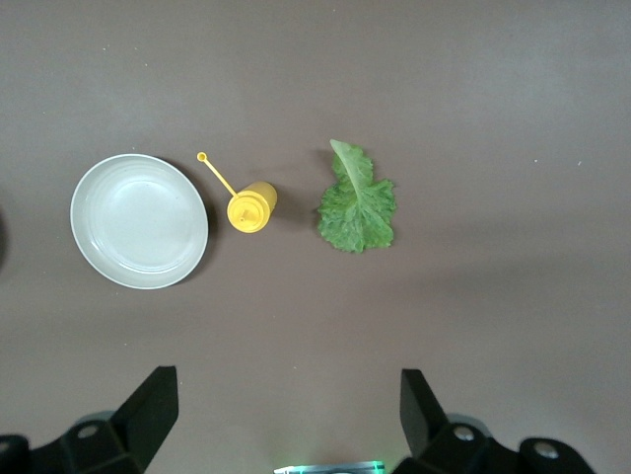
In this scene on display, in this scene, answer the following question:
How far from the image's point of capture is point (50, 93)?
0.529m

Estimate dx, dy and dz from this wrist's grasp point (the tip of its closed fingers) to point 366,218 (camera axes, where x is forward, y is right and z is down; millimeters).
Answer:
(385, 80, -88)

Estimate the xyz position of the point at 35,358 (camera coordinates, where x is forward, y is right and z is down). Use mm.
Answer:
(624, -467, 199)

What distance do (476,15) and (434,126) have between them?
0.499ft

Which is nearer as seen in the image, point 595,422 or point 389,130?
point 389,130

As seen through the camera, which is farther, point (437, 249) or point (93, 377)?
point (93, 377)

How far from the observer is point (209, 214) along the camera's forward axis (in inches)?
22.41

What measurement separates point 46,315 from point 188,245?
10.63 inches

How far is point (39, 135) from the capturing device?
54.3 cm

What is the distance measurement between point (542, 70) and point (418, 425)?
56.8 cm

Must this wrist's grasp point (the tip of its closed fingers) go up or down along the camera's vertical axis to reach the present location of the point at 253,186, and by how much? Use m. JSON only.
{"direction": "up", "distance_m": 0.128}

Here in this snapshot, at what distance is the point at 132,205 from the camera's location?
56.0 cm

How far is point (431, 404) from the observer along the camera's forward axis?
120mm

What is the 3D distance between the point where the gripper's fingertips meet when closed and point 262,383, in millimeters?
510

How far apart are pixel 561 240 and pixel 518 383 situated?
0.248m

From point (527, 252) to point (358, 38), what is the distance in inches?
15.80

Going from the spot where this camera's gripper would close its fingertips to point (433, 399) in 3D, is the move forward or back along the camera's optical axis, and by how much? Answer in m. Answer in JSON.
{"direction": "back", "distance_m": 0.040}

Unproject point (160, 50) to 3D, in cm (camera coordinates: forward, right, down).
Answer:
(51.6, -21.5, -25.6)

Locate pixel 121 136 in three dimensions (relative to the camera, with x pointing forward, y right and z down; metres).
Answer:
(0.543, -0.281, -0.146)

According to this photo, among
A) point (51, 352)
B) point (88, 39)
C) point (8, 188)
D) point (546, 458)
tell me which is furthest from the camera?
point (51, 352)

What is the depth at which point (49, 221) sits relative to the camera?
57.2 cm

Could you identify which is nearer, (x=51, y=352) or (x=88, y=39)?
(x=88, y=39)

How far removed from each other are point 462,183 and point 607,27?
0.274m

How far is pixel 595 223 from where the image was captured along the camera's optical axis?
22.43 inches

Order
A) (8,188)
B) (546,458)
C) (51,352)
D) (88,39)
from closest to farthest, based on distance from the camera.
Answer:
(546,458), (88,39), (8,188), (51,352)

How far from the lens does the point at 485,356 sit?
2.037 ft

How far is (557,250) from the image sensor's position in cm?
58.0
